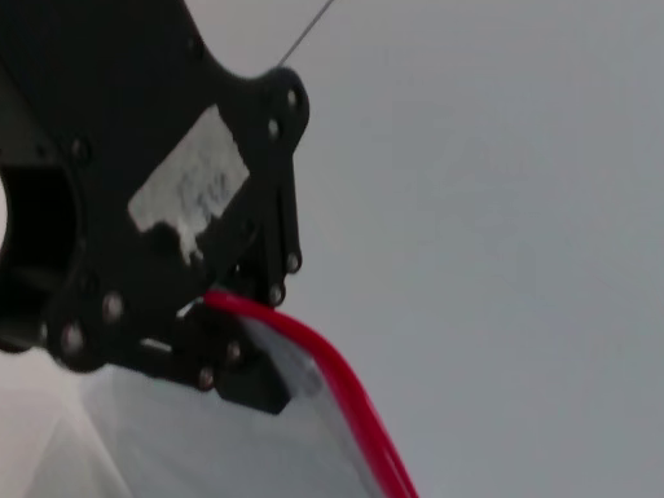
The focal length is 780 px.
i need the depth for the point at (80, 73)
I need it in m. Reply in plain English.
The point at (80, 73) sits 0.146 m from the camera.
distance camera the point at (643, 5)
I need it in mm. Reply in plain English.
The depth of the point at (643, 5) is 448 mm.
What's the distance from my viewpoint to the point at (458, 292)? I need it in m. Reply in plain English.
The point at (458, 292) sits 0.482 m from the camera.
